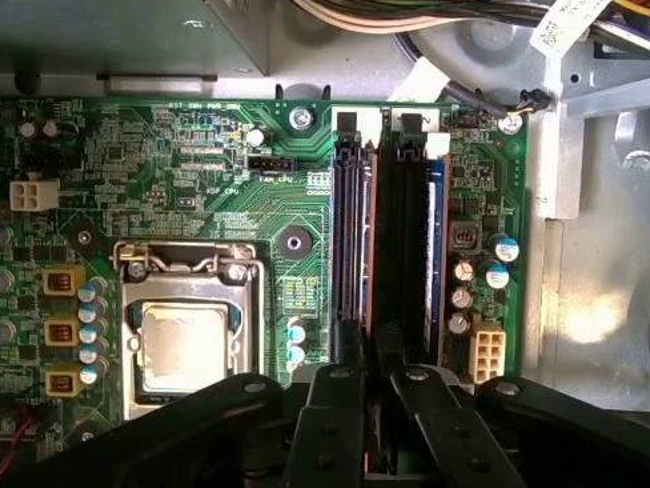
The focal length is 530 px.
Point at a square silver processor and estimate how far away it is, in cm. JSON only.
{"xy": [183, 335], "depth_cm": 18.5}
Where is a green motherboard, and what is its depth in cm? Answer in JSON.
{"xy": [108, 255], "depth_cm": 18.7}
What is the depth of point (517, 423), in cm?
10.4
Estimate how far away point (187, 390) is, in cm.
18.7
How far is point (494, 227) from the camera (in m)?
0.183
